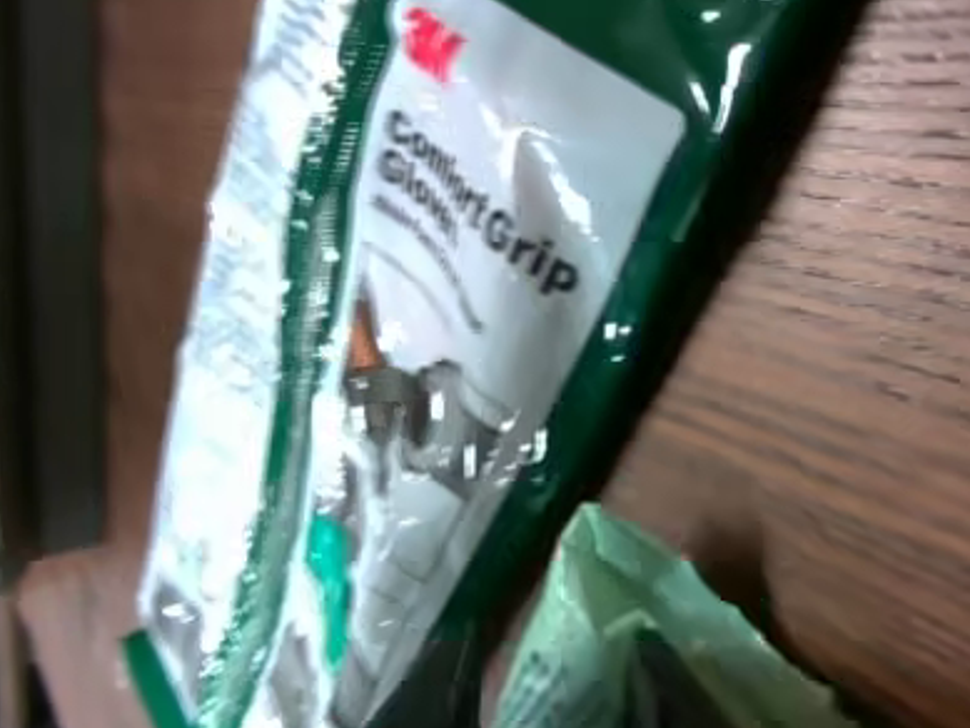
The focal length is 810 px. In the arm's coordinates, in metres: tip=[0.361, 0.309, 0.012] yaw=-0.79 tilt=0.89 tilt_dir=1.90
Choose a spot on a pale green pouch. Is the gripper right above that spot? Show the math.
Pale green pouch: pixel (624, 587)
Where the gripper would land: (564, 661)
Error right in the image ≈ 0.003 m
Error up in the image ≈ 0.008 m
Image right, in the arm's axes = (cos(yaw), sin(yaw)) = (cos(-0.79), sin(-0.79)) = (0.704, -0.710)
Image up, in the arm's axes = (-sin(yaw), cos(yaw)) = (0.710, 0.704)
Move = error right * image right + error up * image up = 0.003 * (0.704, -0.710) + 0.008 * (0.710, 0.704) = (0.008, 0.004) m
Target = tip + move = (0.361, 0.309) + (0.008, 0.004) = (0.369, 0.313) m
Length of the move = sqrt(0.008^2 + 0.004^2) = 0.009 m
Lined up (within 0.02 m)? 0.009 < 0.02, so yes
